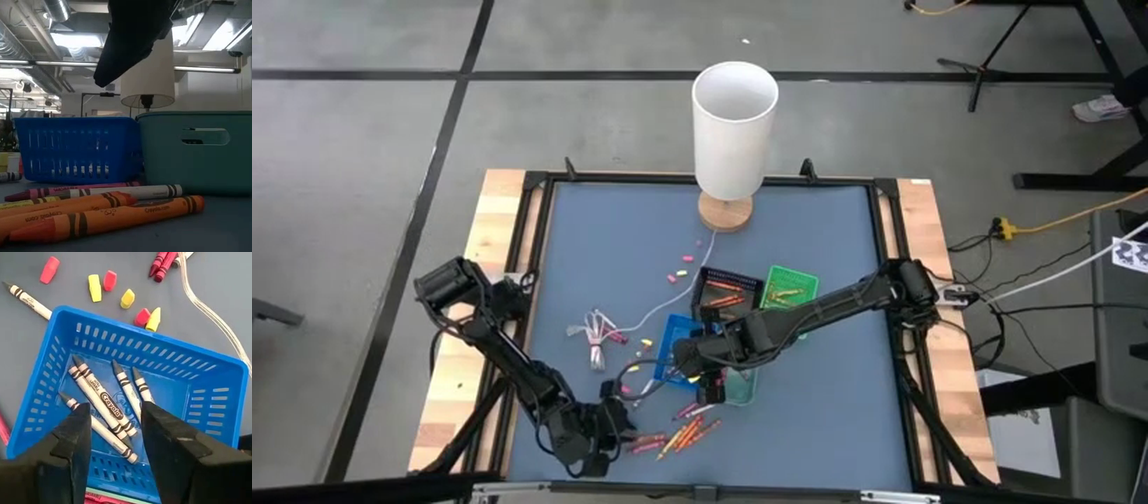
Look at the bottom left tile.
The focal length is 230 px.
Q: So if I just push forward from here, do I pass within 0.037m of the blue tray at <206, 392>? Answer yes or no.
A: no
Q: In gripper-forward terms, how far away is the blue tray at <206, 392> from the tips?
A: Estimated 8.6cm.
